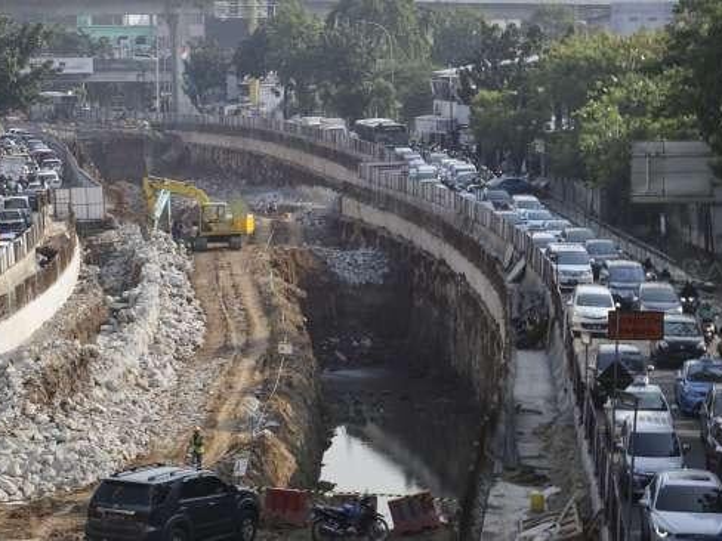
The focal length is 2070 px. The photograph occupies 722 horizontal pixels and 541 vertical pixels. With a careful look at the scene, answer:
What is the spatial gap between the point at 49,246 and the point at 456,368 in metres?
16.3

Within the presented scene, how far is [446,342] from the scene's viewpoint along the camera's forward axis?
7471cm

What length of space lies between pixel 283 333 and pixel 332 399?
2.91m

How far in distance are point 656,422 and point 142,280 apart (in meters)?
41.4

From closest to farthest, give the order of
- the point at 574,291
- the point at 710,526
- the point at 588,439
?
the point at 710,526 < the point at 588,439 < the point at 574,291

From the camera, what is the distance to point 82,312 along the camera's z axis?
65.4 metres

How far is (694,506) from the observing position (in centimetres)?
3060

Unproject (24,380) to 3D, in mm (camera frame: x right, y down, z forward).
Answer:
(-7962, 2607, 48853)

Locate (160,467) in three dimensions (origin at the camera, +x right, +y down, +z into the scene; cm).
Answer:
(-315, 310, 3248)

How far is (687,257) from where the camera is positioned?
72.3m

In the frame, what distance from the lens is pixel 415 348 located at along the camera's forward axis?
255 feet

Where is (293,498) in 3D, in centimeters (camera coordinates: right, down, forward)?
(-115, 392, 3546)

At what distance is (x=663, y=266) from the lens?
2685 inches

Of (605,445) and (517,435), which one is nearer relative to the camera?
(605,445)

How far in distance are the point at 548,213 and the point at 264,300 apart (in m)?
11.8

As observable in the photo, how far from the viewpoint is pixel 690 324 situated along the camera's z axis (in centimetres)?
4868

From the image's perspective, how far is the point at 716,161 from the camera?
43.1 meters

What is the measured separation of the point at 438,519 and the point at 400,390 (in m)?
33.0

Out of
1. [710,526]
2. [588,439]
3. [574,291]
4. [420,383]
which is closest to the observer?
[710,526]

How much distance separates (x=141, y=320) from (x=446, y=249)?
59.4ft

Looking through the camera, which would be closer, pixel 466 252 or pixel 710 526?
pixel 710 526

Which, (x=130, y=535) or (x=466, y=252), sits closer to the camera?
(x=130, y=535)

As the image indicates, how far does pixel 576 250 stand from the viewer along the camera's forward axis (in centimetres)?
6117
